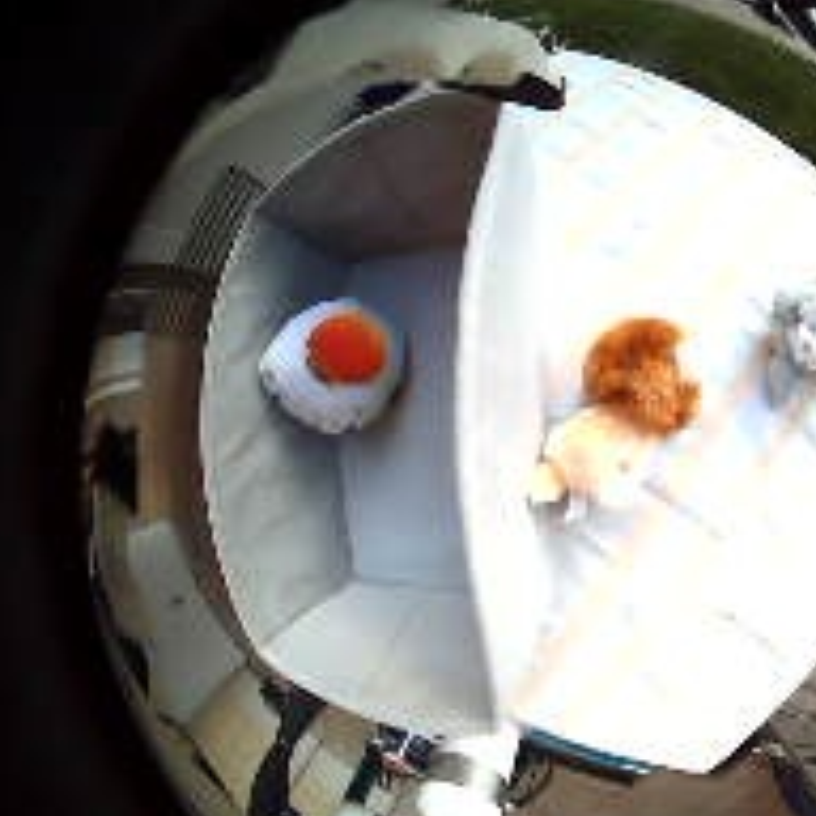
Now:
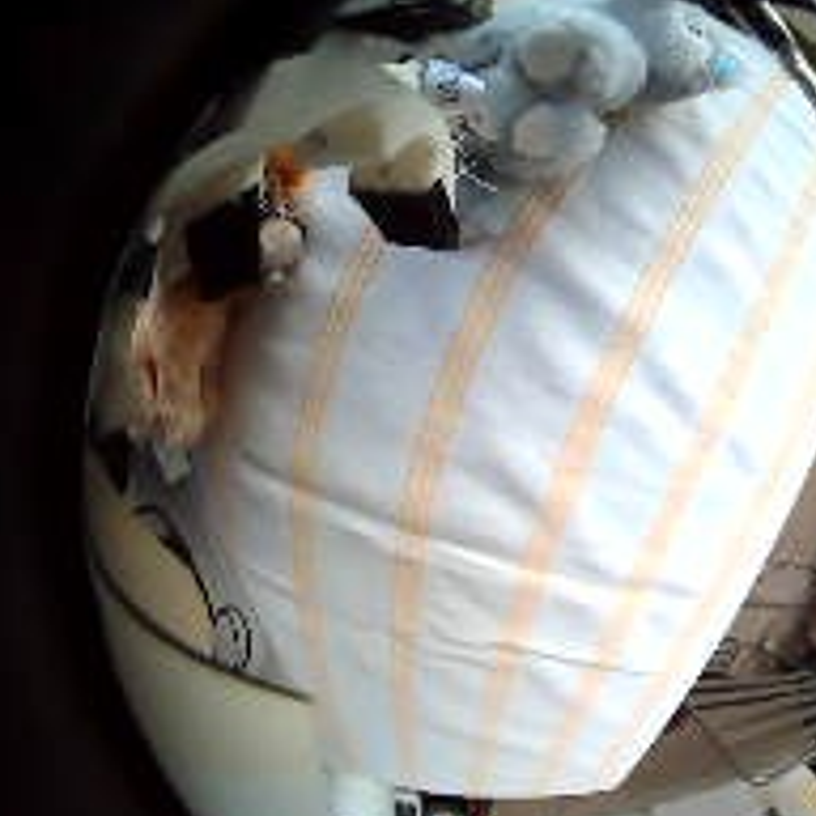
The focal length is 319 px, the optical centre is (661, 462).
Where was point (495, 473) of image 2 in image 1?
[763, 518]
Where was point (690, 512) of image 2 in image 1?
out of view
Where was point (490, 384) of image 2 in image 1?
[774, 477]
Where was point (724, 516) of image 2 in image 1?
out of view
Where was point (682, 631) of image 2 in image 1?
[812, 634]
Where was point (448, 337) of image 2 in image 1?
[762, 452]
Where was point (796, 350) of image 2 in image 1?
out of view
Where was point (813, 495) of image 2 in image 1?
out of view
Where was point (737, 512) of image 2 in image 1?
out of view
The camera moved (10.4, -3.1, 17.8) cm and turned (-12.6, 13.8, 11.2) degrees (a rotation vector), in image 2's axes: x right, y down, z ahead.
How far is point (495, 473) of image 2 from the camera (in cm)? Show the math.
In image 1: (763, 518)
Lens distortion: too large to triangulate
Estimated depth ≈ 13.9 cm
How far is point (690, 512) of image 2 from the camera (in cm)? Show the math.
In image 1: out of view, so can't triangulate
Estimated depth ≈ 19.1 cm
